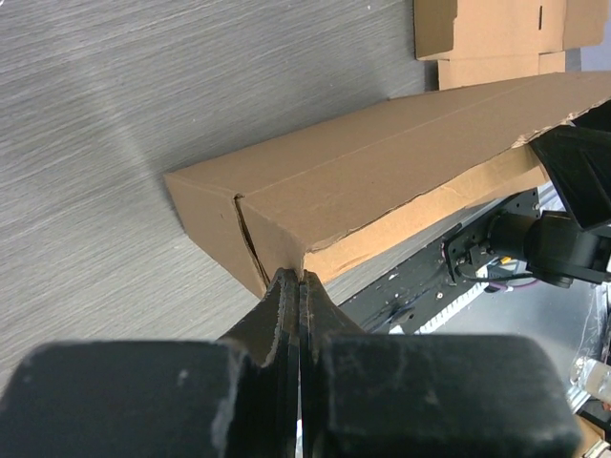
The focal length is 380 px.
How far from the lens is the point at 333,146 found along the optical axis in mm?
244

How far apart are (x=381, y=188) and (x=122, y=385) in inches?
5.98

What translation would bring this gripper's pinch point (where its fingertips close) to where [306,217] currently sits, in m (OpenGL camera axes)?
(0.004, 0.024, -0.005)

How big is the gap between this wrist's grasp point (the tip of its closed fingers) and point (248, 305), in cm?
25.4

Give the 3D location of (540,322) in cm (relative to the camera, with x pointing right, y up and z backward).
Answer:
(42.1, -16.3, -66.6)

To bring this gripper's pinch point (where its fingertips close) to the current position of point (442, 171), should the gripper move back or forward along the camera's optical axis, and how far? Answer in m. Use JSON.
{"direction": "forward", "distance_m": 0.030}

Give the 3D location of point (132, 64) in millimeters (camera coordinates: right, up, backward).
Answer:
(-139, 133, -297)

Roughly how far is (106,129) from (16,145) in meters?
0.062

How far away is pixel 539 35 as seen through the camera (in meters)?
0.513

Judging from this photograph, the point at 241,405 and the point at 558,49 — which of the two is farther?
the point at 558,49

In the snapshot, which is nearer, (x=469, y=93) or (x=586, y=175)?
(x=586, y=175)

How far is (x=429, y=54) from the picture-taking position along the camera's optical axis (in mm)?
410

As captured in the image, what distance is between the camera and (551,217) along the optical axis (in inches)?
17.61

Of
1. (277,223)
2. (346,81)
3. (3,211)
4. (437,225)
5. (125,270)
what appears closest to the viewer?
(277,223)

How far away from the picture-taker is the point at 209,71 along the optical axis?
0.325 metres

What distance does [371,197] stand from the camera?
163 mm

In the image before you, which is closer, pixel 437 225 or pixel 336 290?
pixel 336 290

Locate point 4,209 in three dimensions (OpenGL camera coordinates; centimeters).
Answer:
(-22.6, 1.6, -27.7)

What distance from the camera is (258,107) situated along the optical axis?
352 millimetres

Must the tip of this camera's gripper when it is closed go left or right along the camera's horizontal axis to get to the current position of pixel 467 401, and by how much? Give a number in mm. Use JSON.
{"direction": "right", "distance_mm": 17}

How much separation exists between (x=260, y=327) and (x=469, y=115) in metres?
0.219

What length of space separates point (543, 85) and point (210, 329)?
35.4cm

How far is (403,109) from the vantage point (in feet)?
1.054

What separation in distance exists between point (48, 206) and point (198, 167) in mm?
119

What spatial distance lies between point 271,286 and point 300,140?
205 millimetres

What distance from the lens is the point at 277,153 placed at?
276 mm

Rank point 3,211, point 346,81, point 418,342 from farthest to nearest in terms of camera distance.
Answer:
point 346,81, point 3,211, point 418,342
